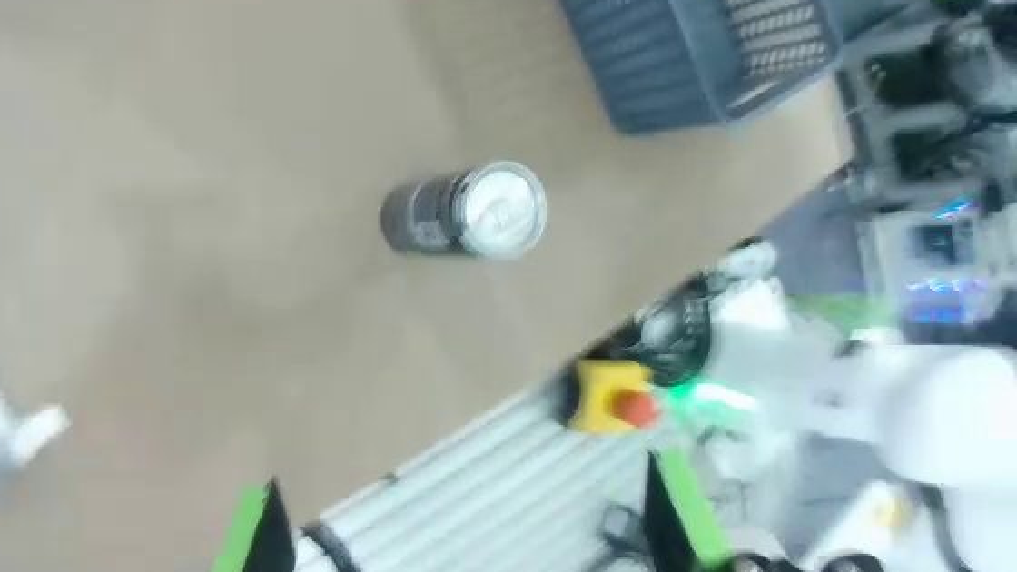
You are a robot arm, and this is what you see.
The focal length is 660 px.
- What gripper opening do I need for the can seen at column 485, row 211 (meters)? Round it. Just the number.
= 0.05
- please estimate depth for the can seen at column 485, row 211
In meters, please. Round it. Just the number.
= 0.36
